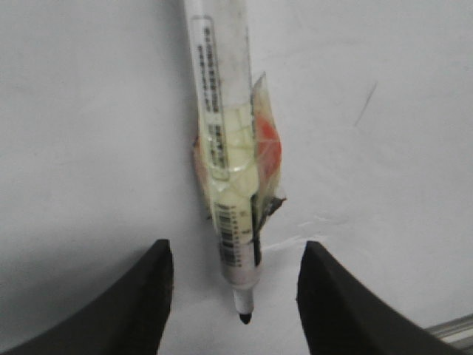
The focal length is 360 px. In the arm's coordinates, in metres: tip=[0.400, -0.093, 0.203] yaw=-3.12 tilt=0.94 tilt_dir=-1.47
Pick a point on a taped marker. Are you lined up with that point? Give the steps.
Taped marker: at (225, 170)
Going straight down, the gripper lands at: (235, 266)
Error right in the image ≈ 0.000 m
Error up in the image ≈ 0.010 m
Image right, in the arm's axes = (cos(yaw), sin(yaw)) = (cos(-3.12), sin(-3.12)) = (-1.000, -0.022)
Image up, in the arm's axes = (-sin(yaw), cos(yaw)) = (0.022, -1.000)
Move = error right × image right + error up × image up = 0.000 × (-1.000, -0.022) + 0.010 × (0.022, -1.000) = (0.000, -0.010) m
Target = tip + move = (0.400, -0.093) + (0.000, -0.010) = (0.400, -0.103) m
Length of the move = √(0.000² + (-0.010)²) = 0.010 m
Lined up (within 0.02 m)? 0.010 < 0.02, so yes
